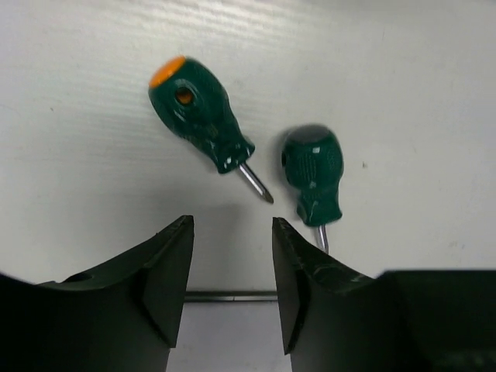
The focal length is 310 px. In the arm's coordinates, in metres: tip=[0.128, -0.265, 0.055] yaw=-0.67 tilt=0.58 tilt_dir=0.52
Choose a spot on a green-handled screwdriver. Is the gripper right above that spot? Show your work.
Green-handled screwdriver: at (188, 97)
Where the gripper would land: (217, 192)
Offset right in the image ≈ -0.017 m
Offset up in the image ≈ 0.058 m
Image right, in the arm's axes = (cos(yaw), sin(yaw)) = (cos(-0.67), sin(-0.67)) = (0.784, -0.621)
Image up, in the arm's axes = (-sin(yaw), cos(yaw)) = (0.621, 0.784)
Move = offset right · image right + offset up · image up = -0.017 · (0.784, -0.621) + 0.058 · (0.621, 0.784) = (0.023, 0.056) m
Target = tip + move = (0.128, -0.265) + (0.023, 0.056) = (0.151, -0.209) m
Length of the move = √(0.023² + 0.056²) = 0.061 m
Lined up (within 0.02 m)? 0.061 ≥ 0.02, so no
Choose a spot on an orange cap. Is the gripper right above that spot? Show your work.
Orange cap: at (167, 70)
Where the gripper would land: (217, 192)
Offset right in the image ≈ -0.025 m
Offset up in the image ≈ 0.071 m
Image right, in the arm's axes = (cos(yaw), sin(yaw)) = (cos(-0.67), sin(-0.67)) = (0.784, -0.621)
Image up, in the arm's axes = (-sin(yaw), cos(yaw)) = (0.621, 0.784)
Move = offset right · image right + offset up · image up = -0.025 · (0.784, -0.621) + 0.071 · (0.621, 0.784) = (0.024, 0.071) m
Target = tip + move = (0.128, -0.265) + (0.024, 0.071) = (0.152, -0.194) m
Length of the move = √(0.024² + 0.071²) = 0.075 m
Lined up (within 0.02 m)? 0.075 ≥ 0.02, so no
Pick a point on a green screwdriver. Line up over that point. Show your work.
Green screwdriver: at (312, 155)
Where the gripper would land: (217, 192)
Offset right in the image ≈ 0.046 m
Offset up in the image ≈ 0.029 m
Image right, in the arm's axes = (cos(yaw), sin(yaw)) = (cos(-0.67), sin(-0.67)) = (0.784, -0.621)
Image up, in the arm's axes = (-sin(yaw), cos(yaw)) = (0.621, 0.784)
Move = offset right · image right + offset up · image up = 0.046 · (0.784, -0.621) + 0.029 · (0.621, 0.784) = (0.054, -0.006) m
Target = tip + move = (0.128, -0.265) + (0.054, -0.006) = (0.182, -0.271) m
Length of the move = √(0.054² + (-0.006)²) = 0.054 m
Lined up already (within 0.02 m)? 0.054 ≥ 0.02, so no
